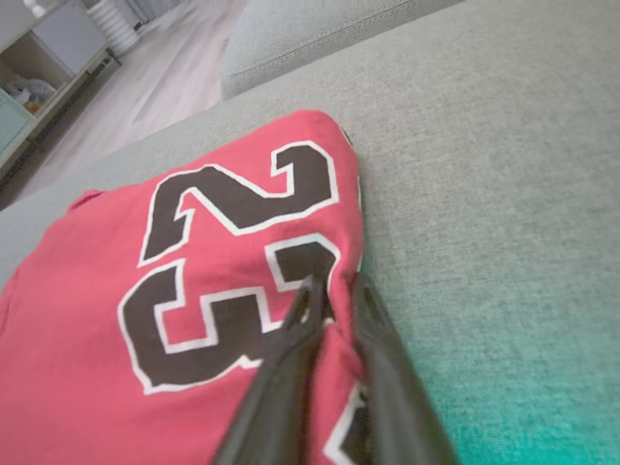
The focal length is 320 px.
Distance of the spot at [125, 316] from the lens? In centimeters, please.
10.8cm
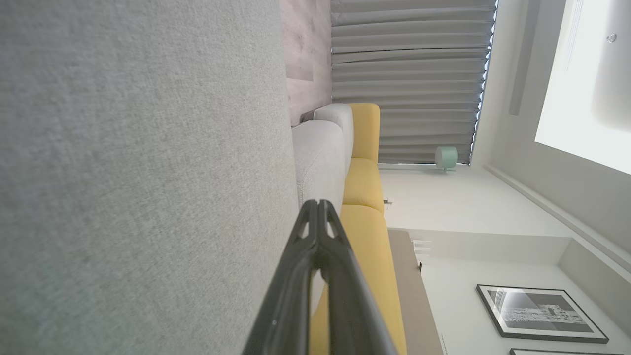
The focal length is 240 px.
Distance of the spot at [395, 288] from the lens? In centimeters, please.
109.1cm
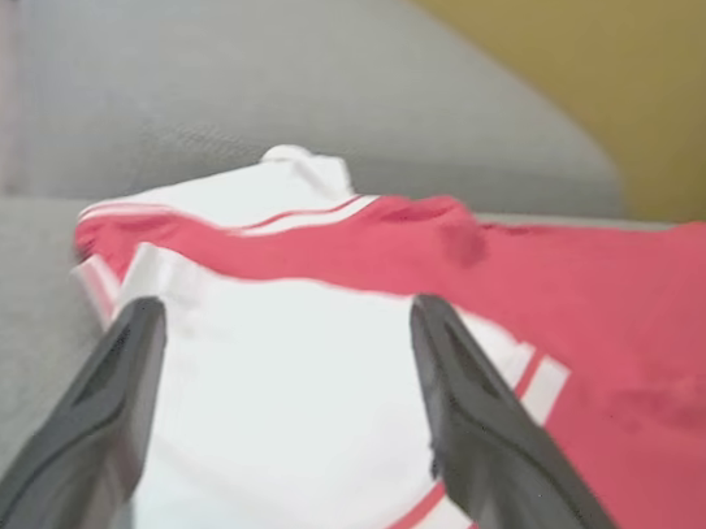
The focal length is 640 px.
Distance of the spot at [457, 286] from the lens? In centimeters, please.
28.7cm
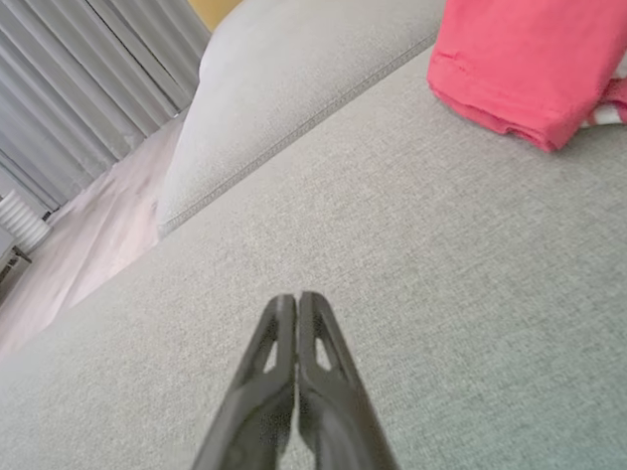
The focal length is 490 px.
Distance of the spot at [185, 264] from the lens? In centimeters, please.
36.7cm
